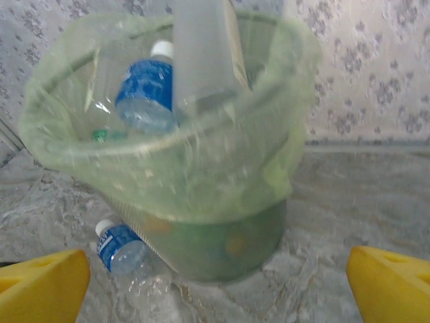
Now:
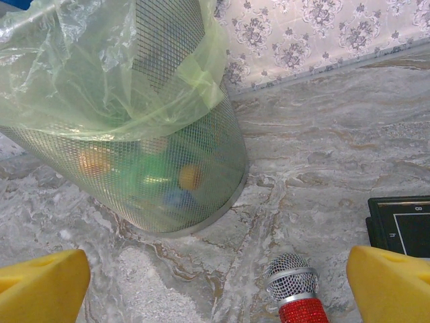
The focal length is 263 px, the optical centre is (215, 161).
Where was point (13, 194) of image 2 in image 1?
[47, 187]
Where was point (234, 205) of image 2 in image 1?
[264, 268]
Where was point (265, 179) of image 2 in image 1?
[298, 249]
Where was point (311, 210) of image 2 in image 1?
[340, 298]
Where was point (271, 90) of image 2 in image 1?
[316, 151]
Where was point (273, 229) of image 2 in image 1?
[299, 306]
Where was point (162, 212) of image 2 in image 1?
[201, 268]
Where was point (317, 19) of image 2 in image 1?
[379, 99]
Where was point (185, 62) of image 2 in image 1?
[269, 163]
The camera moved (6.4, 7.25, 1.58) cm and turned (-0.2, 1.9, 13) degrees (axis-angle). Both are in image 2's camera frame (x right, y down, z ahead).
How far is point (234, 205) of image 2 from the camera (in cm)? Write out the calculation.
In image 1: (264, 268)
Lens distortion: small
Corrected for the turn = (264, 268) rotated by (0.2, -1.9, -13) degrees = (278, 254)
Disparity in y = 254 - 205 = 49 px
Pixels from centre = 254 - 161 = 93 px
Depth = (focal length * move down - pixels from centre * move ahead) / disparity = (263 * 7.25 - 93 * 1.58) / 49 = (1906.75 - 146.94) / 49 = 1759.81 / 49 = 35.9 cm
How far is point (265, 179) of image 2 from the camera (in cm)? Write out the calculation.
In image 1: (298, 249)
Lens distortion: small
Corrected for the turn = (298, 249) rotated by (0.2, -1.9, -13) degrees = (306, 227)
Disparity in y = 227 - 179 = 48 px
Pixels from centre = 227 - 161 = 66 px
Depth = (focal length * move down - pixels from centre * move ahead) / disparity = (263 * 7.25 - 66 * 1.58) / 48 = (1906.75 - 104.28) / 48 = 1802.47 / 48 = 37.6 cm
